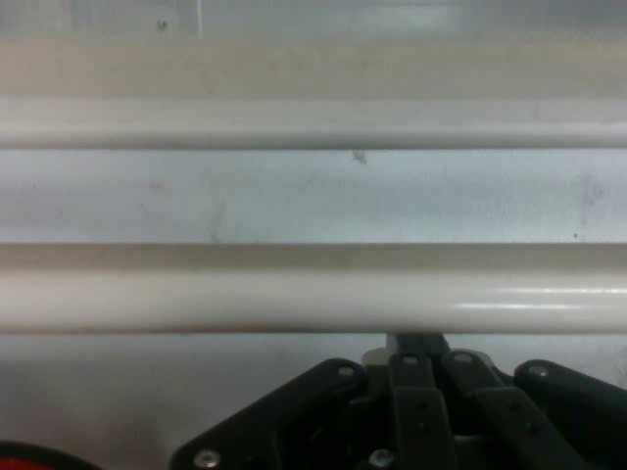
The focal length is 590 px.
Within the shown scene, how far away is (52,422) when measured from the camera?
0.790 feet

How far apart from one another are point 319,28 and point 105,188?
133mm

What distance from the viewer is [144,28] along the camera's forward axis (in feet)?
0.99

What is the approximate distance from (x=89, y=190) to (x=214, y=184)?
57mm

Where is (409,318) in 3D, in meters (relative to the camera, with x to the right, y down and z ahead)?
(0.020, 0.018, 0.128)

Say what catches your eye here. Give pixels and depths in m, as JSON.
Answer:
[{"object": "cream handle bar", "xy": [313, 289], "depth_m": 0.126}]

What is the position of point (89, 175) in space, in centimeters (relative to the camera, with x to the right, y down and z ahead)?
(-10.4, -2.7, 27.6)

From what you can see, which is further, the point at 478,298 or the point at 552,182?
the point at 552,182

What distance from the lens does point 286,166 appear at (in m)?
0.28

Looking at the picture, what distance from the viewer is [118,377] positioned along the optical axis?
0.25m

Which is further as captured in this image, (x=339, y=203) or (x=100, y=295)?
(x=339, y=203)

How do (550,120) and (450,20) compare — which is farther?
(450,20)

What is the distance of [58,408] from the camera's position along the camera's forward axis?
9.54 inches

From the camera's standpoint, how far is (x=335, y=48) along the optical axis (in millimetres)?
115

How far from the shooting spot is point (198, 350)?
0.25 metres

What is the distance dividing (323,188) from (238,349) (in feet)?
0.27

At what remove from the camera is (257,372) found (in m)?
0.25
